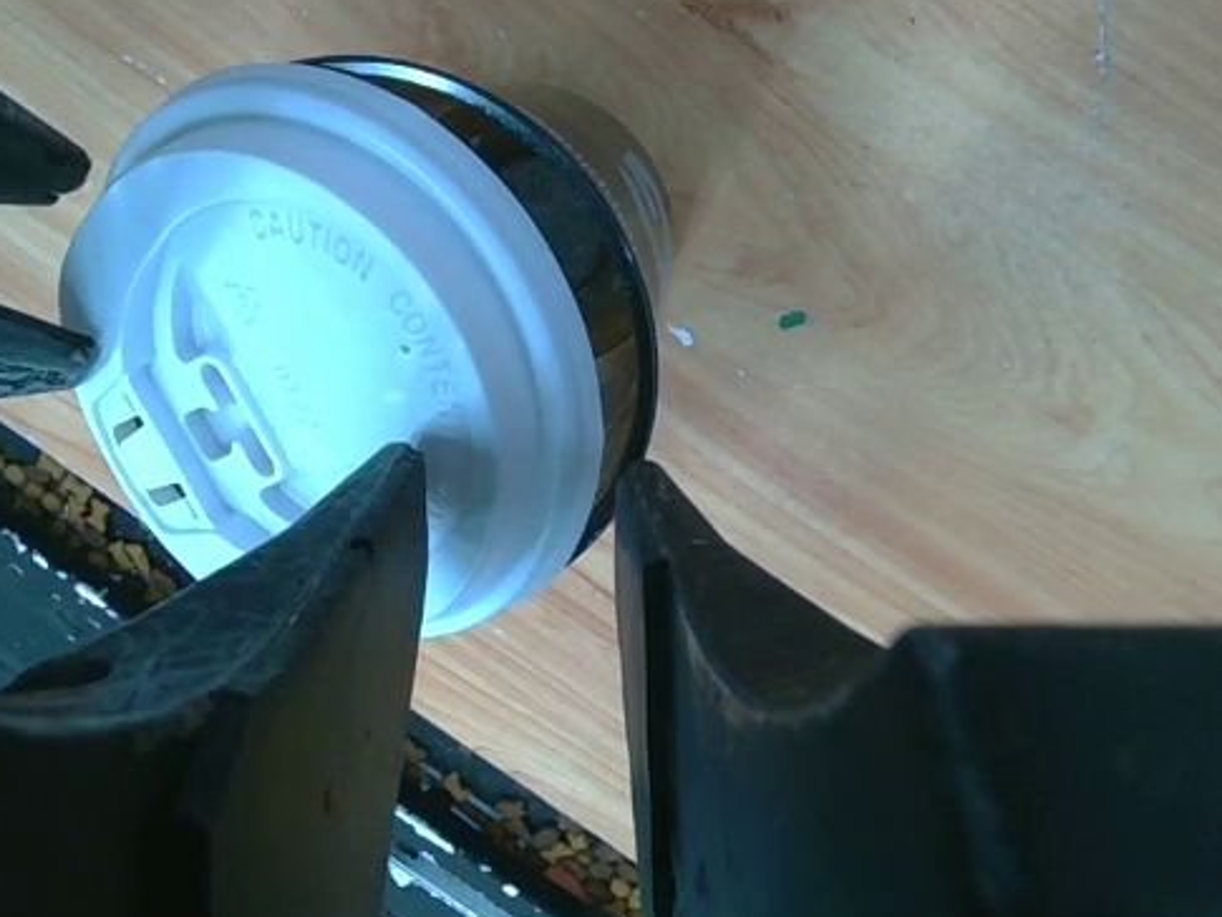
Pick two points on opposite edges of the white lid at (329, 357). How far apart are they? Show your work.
Actual span ≈ 8.6 cm
Opposite edges: (183, 92), (475, 621)
Span in the image = √((475 − 183)² + (621 − 92)²) = 604 px
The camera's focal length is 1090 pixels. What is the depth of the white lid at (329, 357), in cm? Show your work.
Depth = focal length × actual span ÷ span in the image = 1090 × 8.6 ÷ 604 = 15.5 cm
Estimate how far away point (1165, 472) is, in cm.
22.8
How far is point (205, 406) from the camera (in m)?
0.160
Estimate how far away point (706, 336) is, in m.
0.246
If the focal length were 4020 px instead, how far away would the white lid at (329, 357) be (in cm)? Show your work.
Depth = focal length × actual span ÷ span in the image = 4020 × 8.6 ÷ 604 = 57.2 cm
